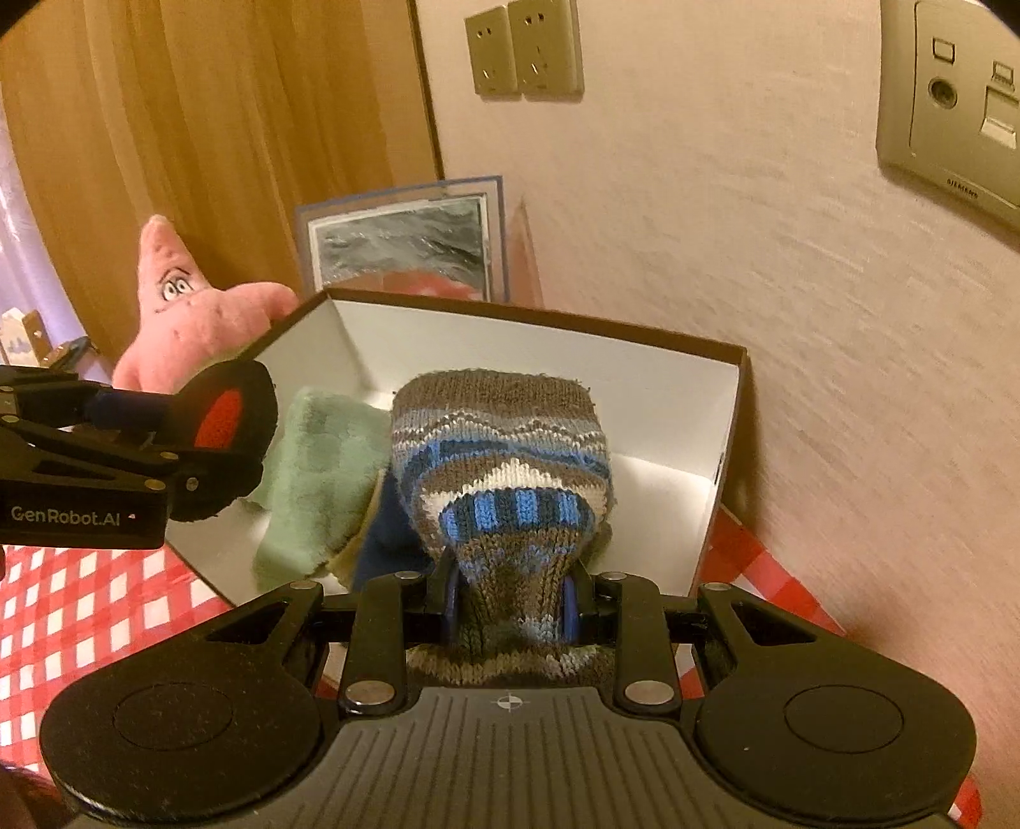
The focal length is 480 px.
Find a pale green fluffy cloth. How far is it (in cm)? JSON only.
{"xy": [324, 464], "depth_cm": 31.6}
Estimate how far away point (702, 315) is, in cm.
26.9
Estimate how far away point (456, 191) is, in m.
0.384
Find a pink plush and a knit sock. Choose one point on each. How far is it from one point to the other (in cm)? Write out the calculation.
Pink plush: at (192, 323), depth ≈ 37.4 cm
Knit sock: at (501, 462), depth ≈ 13.3 cm
Offset in the image plane ≈ 31.9 cm
Depth offset = 37.4 - 13.3 = 24.1 cm
Distance = sqrt(offset in the image plane^2 + depth offset^2) = sqrt(31.9^2 + 24.1^2) = 40.0 cm
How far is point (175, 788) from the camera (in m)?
0.032
